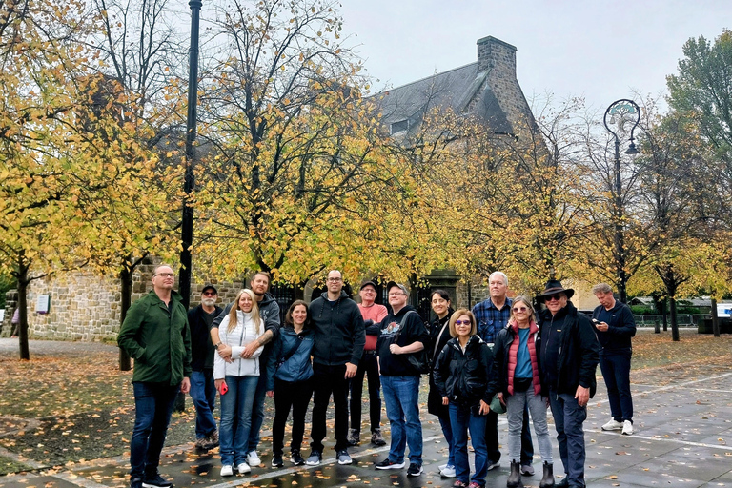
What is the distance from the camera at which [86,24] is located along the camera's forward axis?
11352 millimetres

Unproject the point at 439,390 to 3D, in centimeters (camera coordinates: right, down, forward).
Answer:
(68, 135, 609)

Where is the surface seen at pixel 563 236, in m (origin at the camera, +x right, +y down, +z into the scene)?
(5.68, -0.21, 19.00)

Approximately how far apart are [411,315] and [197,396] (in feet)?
9.07

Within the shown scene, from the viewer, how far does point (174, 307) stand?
238 inches

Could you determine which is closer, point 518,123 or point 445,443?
point 445,443

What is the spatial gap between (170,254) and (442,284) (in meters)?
18.7

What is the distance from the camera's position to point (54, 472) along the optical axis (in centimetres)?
646

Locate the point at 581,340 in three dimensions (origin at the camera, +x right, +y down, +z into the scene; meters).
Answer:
(1.88, 0.84, 5.75)

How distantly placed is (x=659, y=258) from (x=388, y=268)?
1105 cm

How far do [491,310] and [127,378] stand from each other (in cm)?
999

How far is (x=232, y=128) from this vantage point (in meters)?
12.8

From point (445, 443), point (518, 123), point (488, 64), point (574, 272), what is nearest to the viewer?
point (445, 443)

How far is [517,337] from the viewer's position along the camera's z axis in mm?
6039

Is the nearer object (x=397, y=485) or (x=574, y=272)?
(x=397, y=485)

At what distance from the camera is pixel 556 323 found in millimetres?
5883

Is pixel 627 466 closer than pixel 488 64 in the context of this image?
Yes

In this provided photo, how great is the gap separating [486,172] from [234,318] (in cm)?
1775

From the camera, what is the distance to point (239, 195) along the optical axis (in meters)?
11.7

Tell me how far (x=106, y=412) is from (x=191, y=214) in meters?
3.22

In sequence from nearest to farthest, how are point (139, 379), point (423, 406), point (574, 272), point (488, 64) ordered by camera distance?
1. point (139, 379)
2. point (423, 406)
3. point (574, 272)
4. point (488, 64)

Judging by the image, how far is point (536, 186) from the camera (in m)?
20.2

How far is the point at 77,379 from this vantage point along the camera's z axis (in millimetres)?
13914
